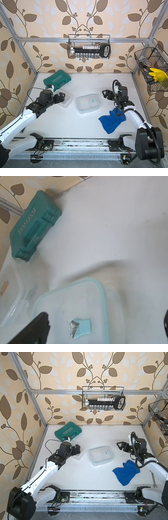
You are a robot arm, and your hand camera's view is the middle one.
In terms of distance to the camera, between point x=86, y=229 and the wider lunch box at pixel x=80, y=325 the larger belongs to point x=86, y=229.
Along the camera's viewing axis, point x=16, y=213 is 85 centimetres out.
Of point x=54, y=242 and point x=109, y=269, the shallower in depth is point x=109, y=269.
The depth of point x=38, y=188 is 62 centimetres.
